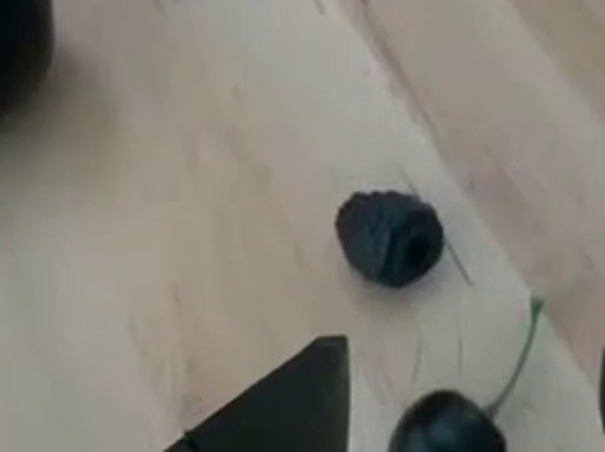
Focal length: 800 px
<question>Should the operator aim the camera further left or right to push the cherry seen at x=448, y=448 out of the frame sooner?</question>
<answer>Left</answer>
<question>When a scanner sweeps this picture from top to bottom, does it reach the cherry seen at x=448, y=448 later than the blackberry?</question>
<answer>Yes</answer>
